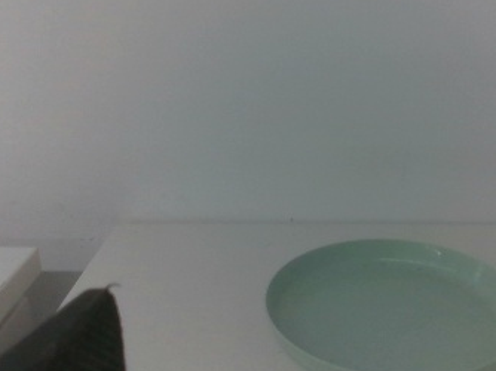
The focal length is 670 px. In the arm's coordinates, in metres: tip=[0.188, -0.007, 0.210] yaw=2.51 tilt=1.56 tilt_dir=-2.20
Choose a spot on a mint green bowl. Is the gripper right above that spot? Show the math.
Mint green bowl: at (400, 316)
Spot straight below the gripper: below the image
Error right in the image ≈ 0.071 m
Error up in the image ≈ 0.322 m
Image right, in the arm's axes = (cos(yaw), sin(yaw)) = (cos(2.51), sin(2.51)) = (-0.807, 0.590)
Image up, in the arm's axes = (-sin(yaw), cos(yaw)) = (-0.590, -0.807)
Move = error right * image right + error up * image up = 0.071 * (-0.807, 0.590) + 0.322 * (-0.590, -0.807) = (-0.247, -0.218) m
Target = tip + move = (0.188, -0.007) + (-0.247, -0.218) = (-0.059, -0.225) m
Length of the move = sqrt((-0.247)^2 + (-0.218)^2) = 0.329 m
Lined up (within 0.02 m)? 0.329 >= 0.02, so no
